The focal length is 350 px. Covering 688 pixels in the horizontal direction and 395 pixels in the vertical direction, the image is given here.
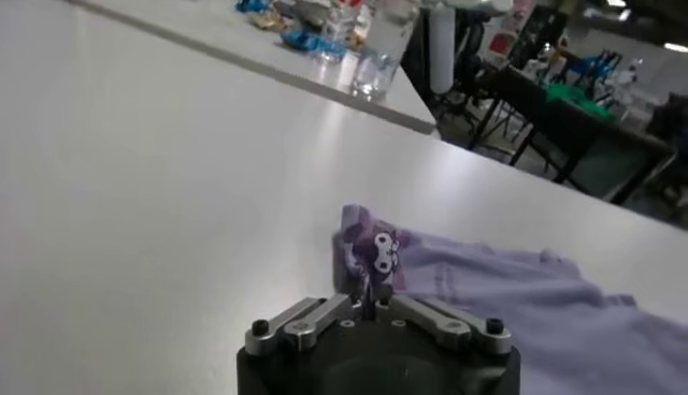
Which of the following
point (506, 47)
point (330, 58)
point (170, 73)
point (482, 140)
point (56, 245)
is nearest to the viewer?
point (56, 245)

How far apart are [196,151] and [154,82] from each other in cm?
13.9

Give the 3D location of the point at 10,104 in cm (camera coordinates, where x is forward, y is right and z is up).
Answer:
(26.9, -26.0, 7.4)

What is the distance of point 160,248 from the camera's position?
0.694ft

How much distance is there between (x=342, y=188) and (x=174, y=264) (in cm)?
17.4

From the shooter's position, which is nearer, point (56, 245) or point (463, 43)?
point (56, 245)

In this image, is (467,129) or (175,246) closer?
(175,246)

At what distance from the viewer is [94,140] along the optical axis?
271 mm

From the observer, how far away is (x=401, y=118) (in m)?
0.584

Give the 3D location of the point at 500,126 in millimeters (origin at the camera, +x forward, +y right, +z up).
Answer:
(3758, 1636, 801)

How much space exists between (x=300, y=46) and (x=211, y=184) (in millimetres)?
520

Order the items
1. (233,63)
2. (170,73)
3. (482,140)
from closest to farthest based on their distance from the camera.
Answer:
(170,73) → (233,63) → (482,140)

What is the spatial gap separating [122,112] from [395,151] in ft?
0.979

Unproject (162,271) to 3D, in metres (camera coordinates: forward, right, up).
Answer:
(0.200, -0.105, -0.040)

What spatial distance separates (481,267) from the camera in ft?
0.966

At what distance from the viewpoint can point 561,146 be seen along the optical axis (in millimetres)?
2084

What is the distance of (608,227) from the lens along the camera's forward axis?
498 millimetres

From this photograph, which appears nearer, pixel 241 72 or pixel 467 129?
pixel 241 72

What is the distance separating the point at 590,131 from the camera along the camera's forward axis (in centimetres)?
189.1

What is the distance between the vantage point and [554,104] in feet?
7.081

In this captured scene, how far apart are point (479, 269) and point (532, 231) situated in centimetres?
15.4

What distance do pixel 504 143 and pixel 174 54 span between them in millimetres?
3595

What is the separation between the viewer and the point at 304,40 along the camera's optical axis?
28.51 inches
